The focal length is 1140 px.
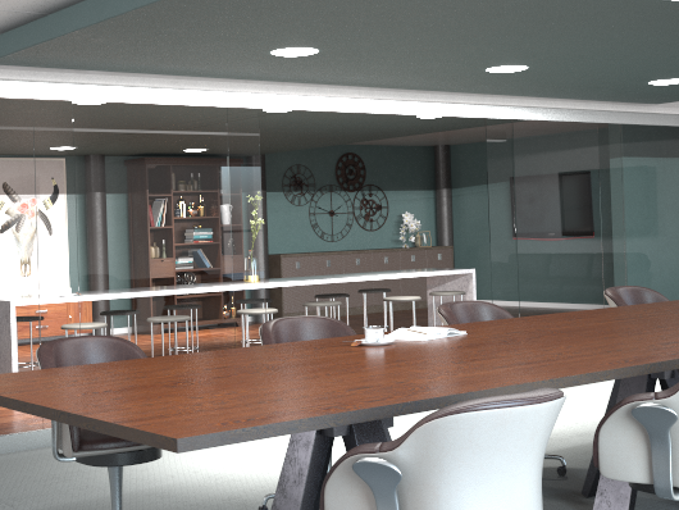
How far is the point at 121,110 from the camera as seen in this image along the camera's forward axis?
6376 mm

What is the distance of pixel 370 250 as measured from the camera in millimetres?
14799

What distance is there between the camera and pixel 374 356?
12.0 feet

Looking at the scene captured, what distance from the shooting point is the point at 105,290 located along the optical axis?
20.7 feet

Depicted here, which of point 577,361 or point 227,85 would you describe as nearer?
point 577,361

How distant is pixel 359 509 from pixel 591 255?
6772mm

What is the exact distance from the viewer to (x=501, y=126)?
840 cm

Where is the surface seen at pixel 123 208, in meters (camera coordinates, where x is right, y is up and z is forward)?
(-1.23, 0.27, 6.39)

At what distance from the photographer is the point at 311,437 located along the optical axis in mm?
3352

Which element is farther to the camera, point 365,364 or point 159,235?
point 159,235

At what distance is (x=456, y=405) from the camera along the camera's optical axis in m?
2.39

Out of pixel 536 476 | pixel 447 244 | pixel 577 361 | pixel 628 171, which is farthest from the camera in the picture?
pixel 447 244

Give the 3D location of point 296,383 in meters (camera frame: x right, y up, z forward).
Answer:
(-0.12, -0.35, 3.09)

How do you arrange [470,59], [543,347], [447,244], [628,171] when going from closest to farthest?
1. [543,347]
2. [470,59]
3. [628,171]
4. [447,244]

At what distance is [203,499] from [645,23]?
2987 mm

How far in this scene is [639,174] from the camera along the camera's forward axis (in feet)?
30.9

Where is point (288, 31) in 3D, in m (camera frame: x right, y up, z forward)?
(-0.23, 1.03, 5.18)

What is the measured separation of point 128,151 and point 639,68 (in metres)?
3.15

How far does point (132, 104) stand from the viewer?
643 centimetres

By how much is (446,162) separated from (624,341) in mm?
12109

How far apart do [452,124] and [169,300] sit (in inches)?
184

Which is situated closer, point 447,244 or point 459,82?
point 459,82

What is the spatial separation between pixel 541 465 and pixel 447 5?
2648mm
